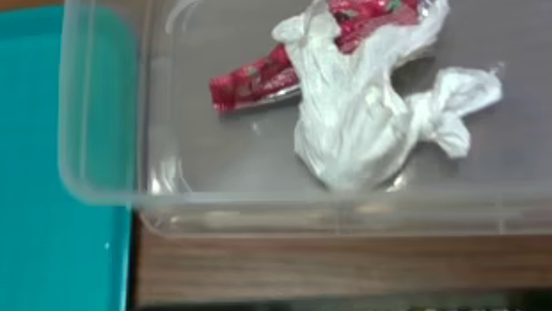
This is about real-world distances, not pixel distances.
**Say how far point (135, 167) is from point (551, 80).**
Around 24.2 cm.

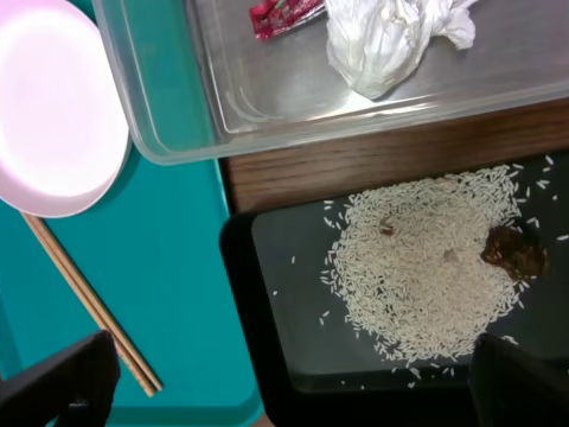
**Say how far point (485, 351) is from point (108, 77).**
Around 33.7 cm.

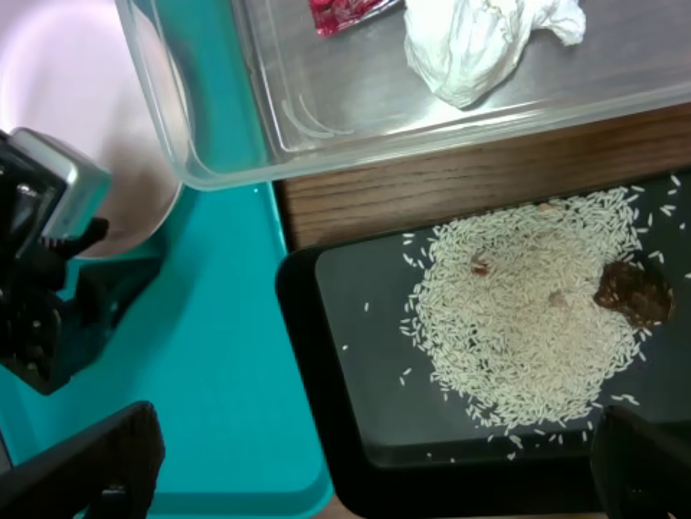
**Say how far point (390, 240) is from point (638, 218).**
Around 14.3 cm.

